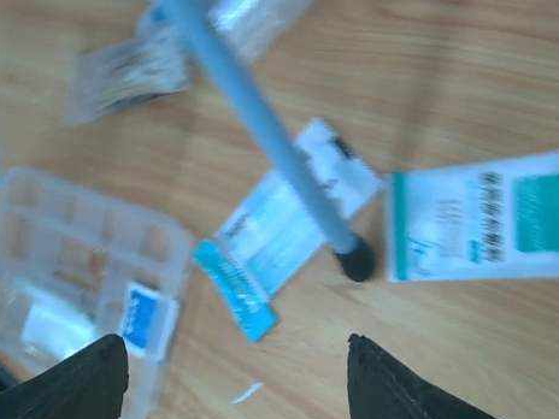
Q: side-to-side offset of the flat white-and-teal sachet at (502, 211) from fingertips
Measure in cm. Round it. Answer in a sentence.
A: The off-center distance of the flat white-and-teal sachet at (502, 211) from the gripper centerline is 13 cm right.
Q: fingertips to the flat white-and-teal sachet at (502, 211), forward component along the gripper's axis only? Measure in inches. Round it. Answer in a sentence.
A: To be level with the flat white-and-teal sachet at (502, 211), the gripper must still advance 4 in.
